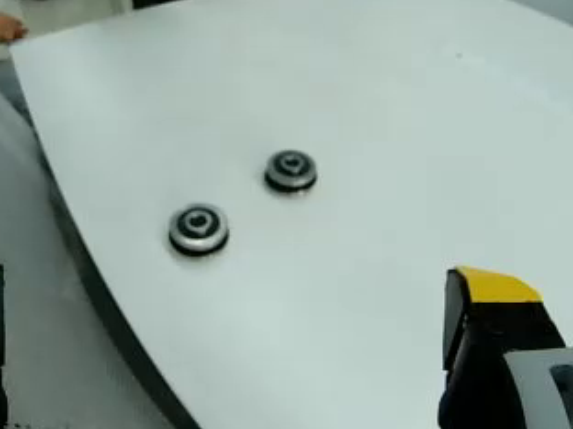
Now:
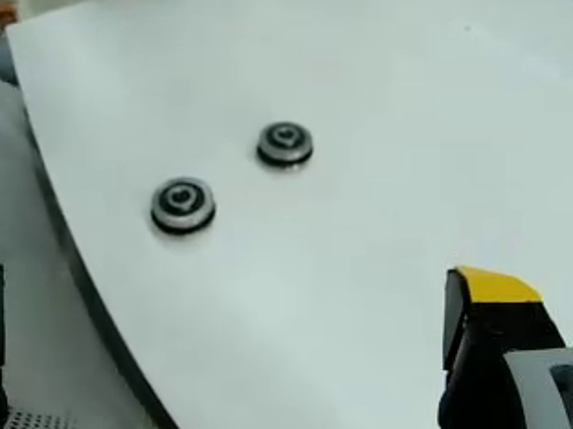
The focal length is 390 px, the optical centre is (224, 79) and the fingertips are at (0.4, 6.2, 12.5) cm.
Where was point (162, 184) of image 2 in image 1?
[179, 209]
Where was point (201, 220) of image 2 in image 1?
[216, 243]
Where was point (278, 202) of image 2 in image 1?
[287, 227]
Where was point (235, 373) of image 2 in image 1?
[252, 384]
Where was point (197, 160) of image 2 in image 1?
[207, 185]
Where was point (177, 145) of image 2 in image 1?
[185, 171]
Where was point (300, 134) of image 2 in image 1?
[305, 162]
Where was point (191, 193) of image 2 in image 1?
[207, 218]
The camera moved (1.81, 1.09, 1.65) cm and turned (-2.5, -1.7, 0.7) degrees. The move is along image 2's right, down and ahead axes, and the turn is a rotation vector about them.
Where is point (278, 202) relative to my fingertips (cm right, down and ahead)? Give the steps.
In image 1: (287, 227)
Lens distortion: small
Without the rotation = (287, 227) rotated by (2.5, 1.7, -0.7) degrees = (300, 208)
Shift in x = 300 − 278 = 22 px
Pixels from centre = 300 − 224 = 76 px
Depth = (focal length × move right − pixels from centre × move ahead) / shift = (390 × 1.81 − 76 × 1.65) / 22 = (705.9 − 125.4) / 22 = 580.5 / 22 = 26.4 cm
Right of the camera ≈ 3.8 cm
Down from the camera ≈ 8.7 cm
From the fingertips = (right, down, depth) − fingertips = (3.8, 8.7, 26.4) − (0.4, 6.2, 12.5) = (3.4, 2.5, 13.9) cm
Would the fingertips close on that exact spot? no
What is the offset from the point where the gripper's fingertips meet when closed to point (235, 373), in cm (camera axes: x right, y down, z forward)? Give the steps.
In image 1: (252, 384)
Lens distortion: too large to triangulate
Depth ≈ 15.9 cm
Right of the camera ≈ 0.6 cm
Down from the camera ≈ 15.1 cm
From the fingertips = (right, down, depth) − fingertips = (0.6, 15.1, 15.9) − (0.4, 6.2, 12.5) = (0.2, 8.9, 3.4) cm
Would the fingertips close on that exact spot? no
